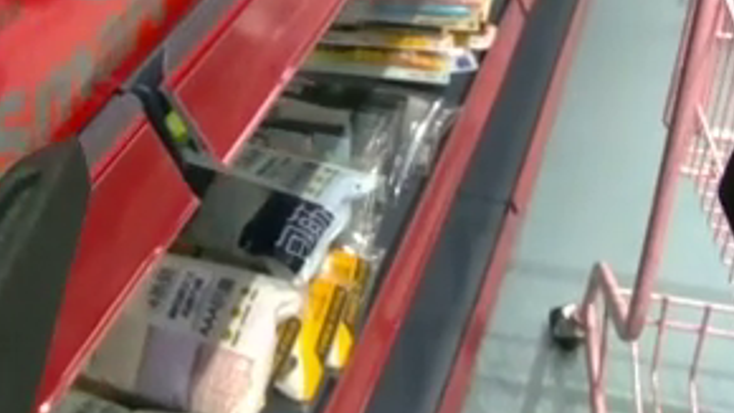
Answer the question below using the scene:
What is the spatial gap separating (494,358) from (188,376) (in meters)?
0.73

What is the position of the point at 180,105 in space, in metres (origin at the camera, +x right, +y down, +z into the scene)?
(-0.063, -0.034, 0.284)

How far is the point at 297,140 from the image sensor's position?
810mm

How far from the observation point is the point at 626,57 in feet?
5.88

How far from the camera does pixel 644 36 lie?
183.7cm

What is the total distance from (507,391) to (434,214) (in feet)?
1.61

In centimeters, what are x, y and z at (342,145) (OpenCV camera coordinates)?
(-2.3, -5.8, 81.5)

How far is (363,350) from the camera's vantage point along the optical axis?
2.294 ft

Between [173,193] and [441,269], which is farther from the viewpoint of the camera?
[441,269]

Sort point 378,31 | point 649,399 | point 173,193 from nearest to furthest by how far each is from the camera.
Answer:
1. point 173,193
2. point 378,31
3. point 649,399

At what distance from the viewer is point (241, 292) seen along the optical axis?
63.8cm

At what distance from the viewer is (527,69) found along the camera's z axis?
1554mm

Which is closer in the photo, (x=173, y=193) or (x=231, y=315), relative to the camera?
(x=173, y=193)

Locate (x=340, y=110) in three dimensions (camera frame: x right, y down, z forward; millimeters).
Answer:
(-27, -97, 855)

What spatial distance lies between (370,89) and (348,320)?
0.29 metres

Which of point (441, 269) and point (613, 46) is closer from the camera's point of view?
point (441, 269)

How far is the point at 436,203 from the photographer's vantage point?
0.85 m

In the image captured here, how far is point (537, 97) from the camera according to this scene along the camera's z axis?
4.952ft

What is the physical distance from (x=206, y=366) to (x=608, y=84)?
1.31 meters

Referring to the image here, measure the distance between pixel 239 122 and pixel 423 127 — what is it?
56.7cm

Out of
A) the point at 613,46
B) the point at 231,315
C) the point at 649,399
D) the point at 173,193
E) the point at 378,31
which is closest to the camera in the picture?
the point at 173,193

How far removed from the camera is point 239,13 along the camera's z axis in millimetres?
318

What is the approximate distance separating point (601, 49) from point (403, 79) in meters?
0.99
